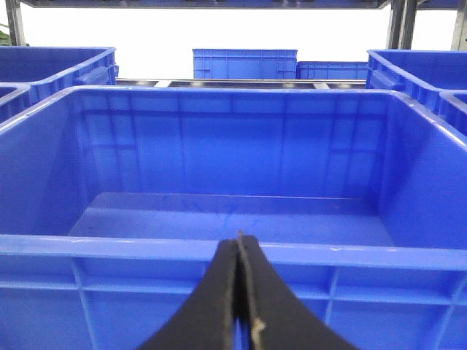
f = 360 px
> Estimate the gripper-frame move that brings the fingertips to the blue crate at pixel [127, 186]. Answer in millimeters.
159 mm left / 143 mm down / 389 mm forward.
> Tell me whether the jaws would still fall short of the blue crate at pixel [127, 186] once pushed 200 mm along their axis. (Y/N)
Y.
